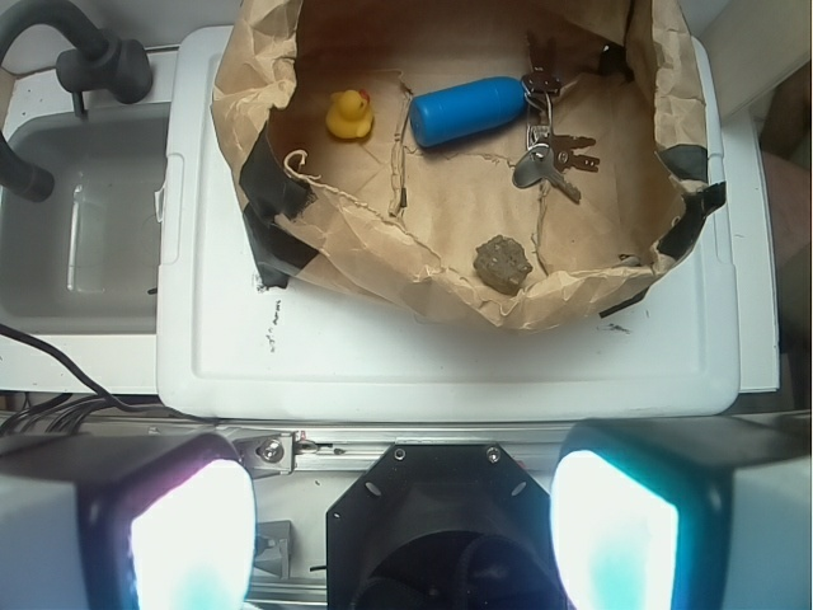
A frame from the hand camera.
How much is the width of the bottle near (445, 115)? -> About 31 mm, judging by the image.
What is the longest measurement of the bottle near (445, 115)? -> It's about 79 mm long.
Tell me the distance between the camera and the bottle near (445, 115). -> Maybe 269 mm.
